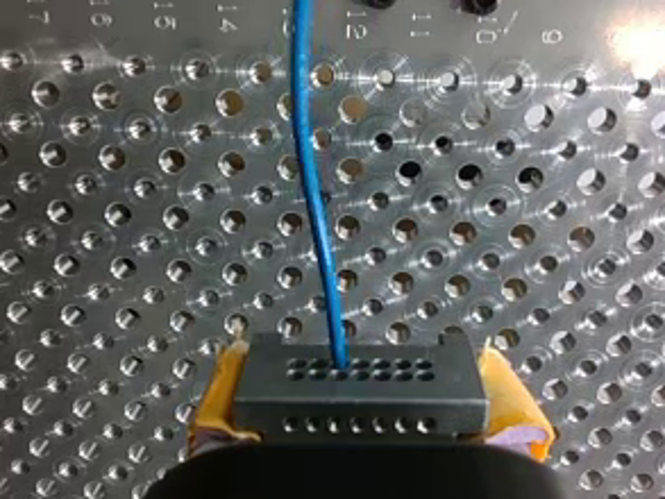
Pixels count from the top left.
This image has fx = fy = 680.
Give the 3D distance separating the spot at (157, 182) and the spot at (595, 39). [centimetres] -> The distance of the spot at (157, 182) from the spot at (595, 39) is about 14.9 centimetres.
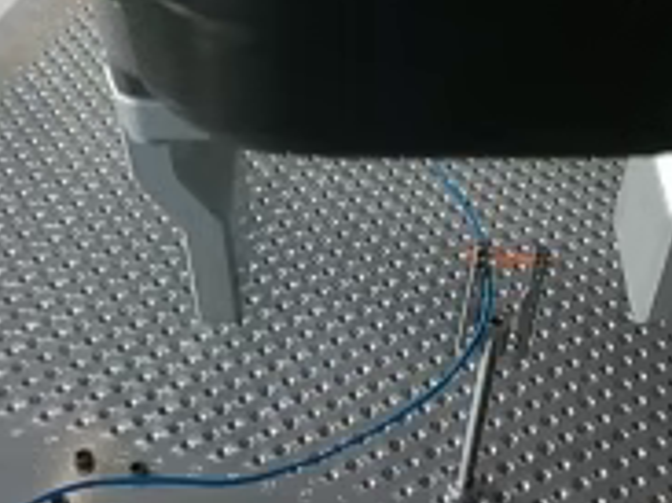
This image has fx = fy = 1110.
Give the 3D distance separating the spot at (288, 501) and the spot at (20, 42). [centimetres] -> The distance of the spot at (288, 501) from the spot at (20, 42) is about 51.0 centimetres.
